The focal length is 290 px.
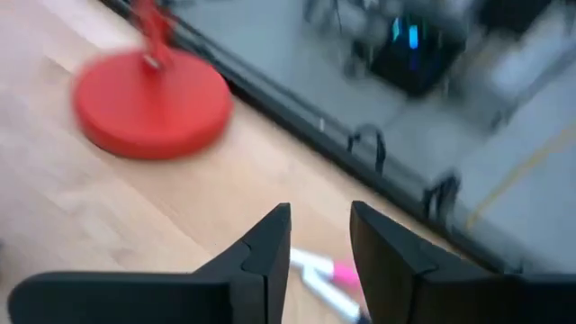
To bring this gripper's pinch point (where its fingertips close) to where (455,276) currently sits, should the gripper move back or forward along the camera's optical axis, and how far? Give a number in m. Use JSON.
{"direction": "back", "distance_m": 0.054}

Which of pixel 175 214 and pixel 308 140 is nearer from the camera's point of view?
pixel 175 214

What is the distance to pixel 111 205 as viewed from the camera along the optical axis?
0.235m

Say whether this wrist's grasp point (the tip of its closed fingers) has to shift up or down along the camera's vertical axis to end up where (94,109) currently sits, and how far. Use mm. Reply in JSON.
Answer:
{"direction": "up", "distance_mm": 66}

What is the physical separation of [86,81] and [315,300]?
28.5cm

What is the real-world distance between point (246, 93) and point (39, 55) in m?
0.216

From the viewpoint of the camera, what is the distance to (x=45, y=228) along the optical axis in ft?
0.684

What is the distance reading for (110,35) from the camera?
354 millimetres

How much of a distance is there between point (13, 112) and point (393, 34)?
7.380ft

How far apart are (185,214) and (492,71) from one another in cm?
241.0

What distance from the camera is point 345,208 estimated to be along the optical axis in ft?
0.996

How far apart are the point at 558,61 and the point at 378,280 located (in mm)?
2381

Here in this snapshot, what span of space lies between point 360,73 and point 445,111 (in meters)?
0.655

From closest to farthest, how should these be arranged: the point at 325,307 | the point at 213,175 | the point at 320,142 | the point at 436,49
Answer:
the point at 325,307 < the point at 213,175 < the point at 320,142 < the point at 436,49

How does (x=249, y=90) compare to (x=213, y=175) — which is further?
(x=249, y=90)

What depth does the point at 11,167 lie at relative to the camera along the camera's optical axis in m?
0.225

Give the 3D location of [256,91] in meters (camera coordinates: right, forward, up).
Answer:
(-0.039, 0.342, 0.084)

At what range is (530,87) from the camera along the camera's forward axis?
1.842 meters

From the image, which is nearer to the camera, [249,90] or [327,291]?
[327,291]

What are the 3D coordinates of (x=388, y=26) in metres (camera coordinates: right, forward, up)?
(0.706, 2.072, 0.973)

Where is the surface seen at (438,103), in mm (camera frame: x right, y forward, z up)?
(1048, 2038, 420)

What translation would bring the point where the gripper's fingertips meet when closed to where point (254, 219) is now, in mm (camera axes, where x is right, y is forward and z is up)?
(-42, 157, -33)

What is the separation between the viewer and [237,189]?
11.02 inches

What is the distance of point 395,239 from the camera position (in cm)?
7.3

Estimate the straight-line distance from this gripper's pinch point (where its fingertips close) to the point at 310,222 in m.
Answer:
0.177

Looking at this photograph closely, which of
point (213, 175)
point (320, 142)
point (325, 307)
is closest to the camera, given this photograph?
point (325, 307)

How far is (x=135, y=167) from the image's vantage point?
260 millimetres
